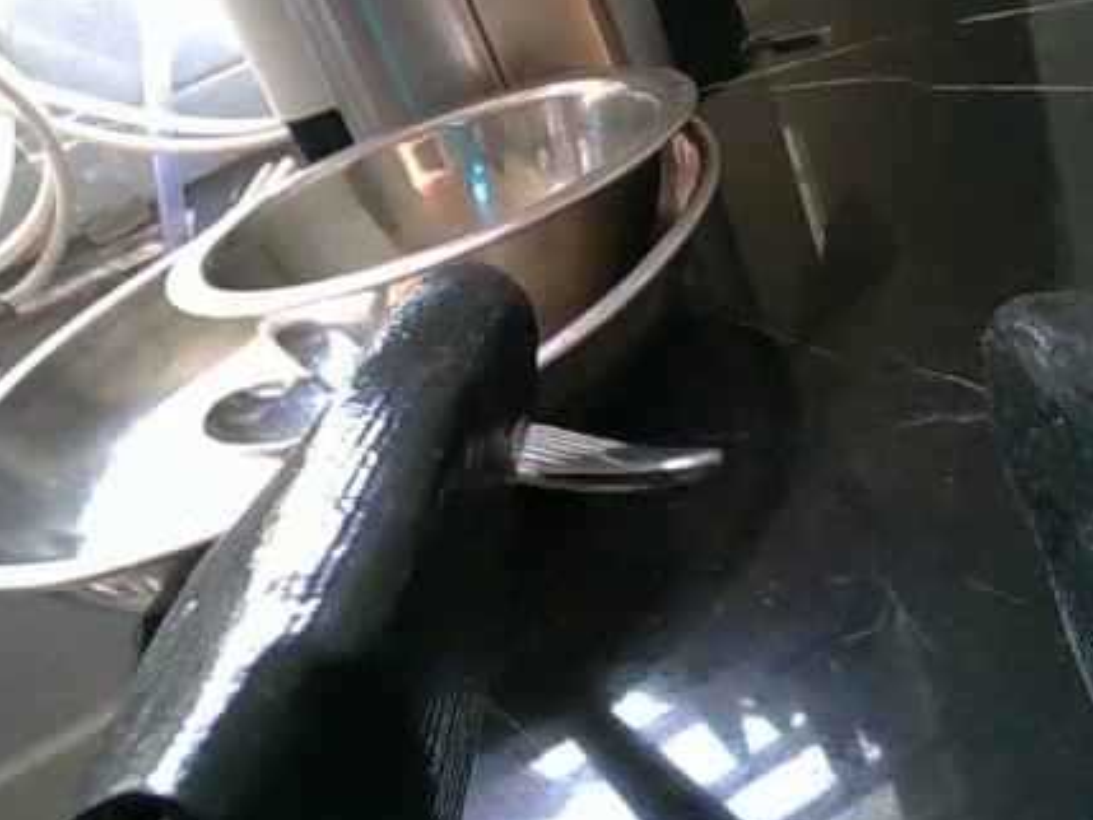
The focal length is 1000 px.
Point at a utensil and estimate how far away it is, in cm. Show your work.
Pixel: (571, 215)
Edge pixels: (235, 317), (658, 169)
Size in the image = sqrt((658 - 235)^2 + (317 - 169)^2) = 448 px
Real size ≈ 8.4 cm
Distance = focal length * real size / size in the image = 1000 * 8.4 / 448 = 18.8 cm
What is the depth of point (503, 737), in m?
0.139
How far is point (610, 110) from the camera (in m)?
0.242
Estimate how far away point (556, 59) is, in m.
0.311
